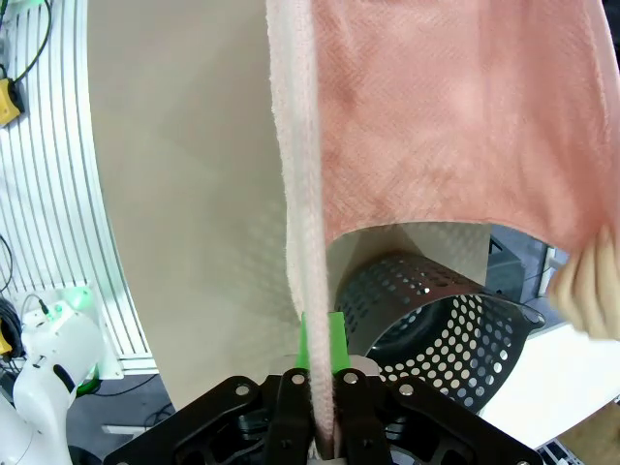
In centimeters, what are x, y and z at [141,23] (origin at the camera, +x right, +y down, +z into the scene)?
(-22.8, -28.9, 37.1)

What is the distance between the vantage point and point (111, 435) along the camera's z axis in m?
1.632

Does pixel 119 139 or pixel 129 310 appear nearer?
pixel 119 139

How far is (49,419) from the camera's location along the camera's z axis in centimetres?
39.7

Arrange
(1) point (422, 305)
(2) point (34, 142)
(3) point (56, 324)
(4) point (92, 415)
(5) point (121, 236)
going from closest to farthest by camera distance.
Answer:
1. (1) point (422, 305)
2. (5) point (121, 236)
3. (2) point (34, 142)
4. (3) point (56, 324)
5. (4) point (92, 415)

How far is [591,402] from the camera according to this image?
0.906m

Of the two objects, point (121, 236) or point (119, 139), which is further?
point (121, 236)

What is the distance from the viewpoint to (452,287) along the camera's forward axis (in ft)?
1.151

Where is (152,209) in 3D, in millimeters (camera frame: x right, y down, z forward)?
(-222, -40, 456)

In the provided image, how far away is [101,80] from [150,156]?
5.30 inches

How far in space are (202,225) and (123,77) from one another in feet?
0.780

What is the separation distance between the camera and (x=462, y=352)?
49.9cm

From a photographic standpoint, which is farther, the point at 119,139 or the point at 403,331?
the point at 403,331

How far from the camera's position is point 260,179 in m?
0.468

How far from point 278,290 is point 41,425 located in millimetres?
464

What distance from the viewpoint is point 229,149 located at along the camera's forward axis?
17.67 inches

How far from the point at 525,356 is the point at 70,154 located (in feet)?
3.524

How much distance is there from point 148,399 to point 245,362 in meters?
1.415

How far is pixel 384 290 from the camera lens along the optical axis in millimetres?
413

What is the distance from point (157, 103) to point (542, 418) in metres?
1.279

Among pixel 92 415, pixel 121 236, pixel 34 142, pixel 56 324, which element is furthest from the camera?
pixel 92 415

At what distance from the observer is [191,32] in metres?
0.389

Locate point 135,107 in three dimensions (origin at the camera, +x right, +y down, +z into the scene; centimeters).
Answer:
(-23.6, -17.7, 40.8)
